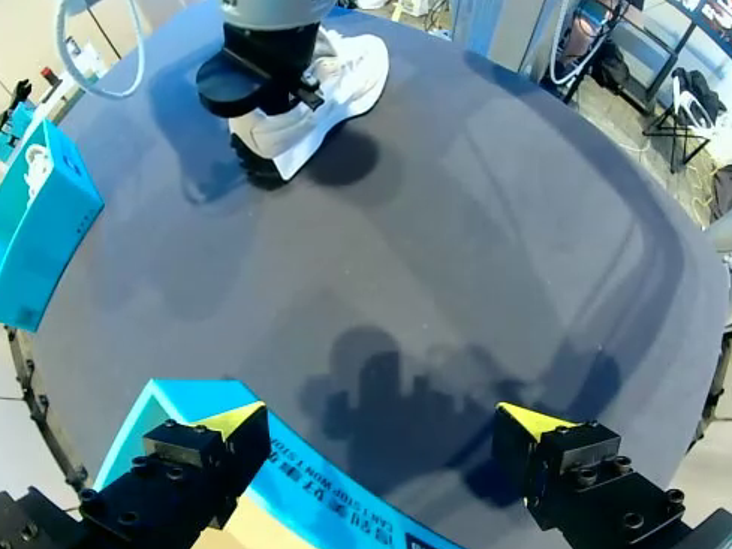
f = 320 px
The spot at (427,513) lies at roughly 25.8 cm from the camera.
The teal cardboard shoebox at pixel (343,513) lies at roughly 19.5 cm from the camera.
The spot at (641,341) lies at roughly 29.2 cm from the camera.
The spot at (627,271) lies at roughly 32.2 cm from the camera.
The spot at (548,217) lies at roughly 34.9 cm from the camera.
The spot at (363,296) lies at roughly 33.3 cm from the camera.
